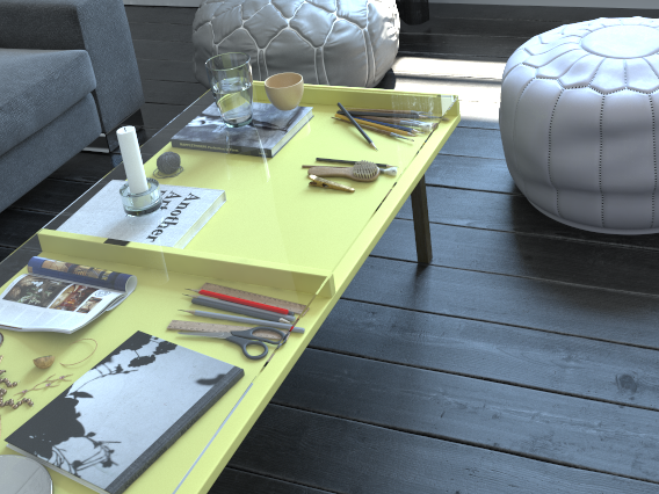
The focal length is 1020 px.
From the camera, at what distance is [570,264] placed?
2326 mm

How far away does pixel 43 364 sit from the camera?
11479 mm

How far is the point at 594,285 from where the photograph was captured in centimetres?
225

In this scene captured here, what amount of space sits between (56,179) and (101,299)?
29.1 ft

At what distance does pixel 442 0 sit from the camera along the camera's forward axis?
152 inches

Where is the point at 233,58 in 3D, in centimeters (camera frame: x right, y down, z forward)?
(-21, -41, 220)

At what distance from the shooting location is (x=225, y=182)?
1187 cm

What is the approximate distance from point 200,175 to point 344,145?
69.5 inches

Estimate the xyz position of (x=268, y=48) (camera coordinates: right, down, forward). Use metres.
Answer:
(-0.18, -0.59, 2.99)

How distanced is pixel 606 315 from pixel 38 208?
1574mm

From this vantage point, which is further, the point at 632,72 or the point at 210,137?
the point at 210,137

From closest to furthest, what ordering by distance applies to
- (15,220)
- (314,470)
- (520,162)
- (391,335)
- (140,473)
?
(314,470) < (391,335) < (520,162) < (15,220) < (140,473)

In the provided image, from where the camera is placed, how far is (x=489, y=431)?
192 cm

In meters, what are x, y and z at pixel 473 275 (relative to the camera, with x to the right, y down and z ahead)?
(0.33, 0.06, 2.33)

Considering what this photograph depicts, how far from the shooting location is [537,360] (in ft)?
6.78

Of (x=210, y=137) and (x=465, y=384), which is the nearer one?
(x=465, y=384)

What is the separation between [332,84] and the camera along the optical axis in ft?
10.1

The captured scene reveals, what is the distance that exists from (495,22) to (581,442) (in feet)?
6.94

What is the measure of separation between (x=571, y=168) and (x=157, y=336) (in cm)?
954

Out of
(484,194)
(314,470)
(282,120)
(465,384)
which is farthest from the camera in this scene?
(282,120)

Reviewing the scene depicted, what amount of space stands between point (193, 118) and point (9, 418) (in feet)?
13.4

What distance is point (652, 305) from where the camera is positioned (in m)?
2.16

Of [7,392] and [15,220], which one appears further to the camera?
[7,392]
